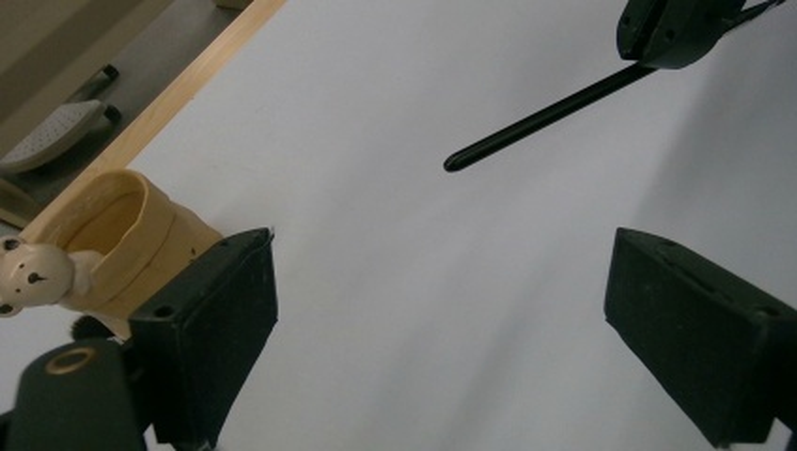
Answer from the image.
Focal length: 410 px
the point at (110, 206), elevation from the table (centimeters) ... 6.1
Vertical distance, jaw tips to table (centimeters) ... 10.3
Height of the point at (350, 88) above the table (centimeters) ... 0.0
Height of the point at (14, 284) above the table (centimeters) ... 9.8
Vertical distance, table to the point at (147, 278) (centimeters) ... 5.3
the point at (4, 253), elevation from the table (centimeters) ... 10.4
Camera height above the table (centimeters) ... 20.3
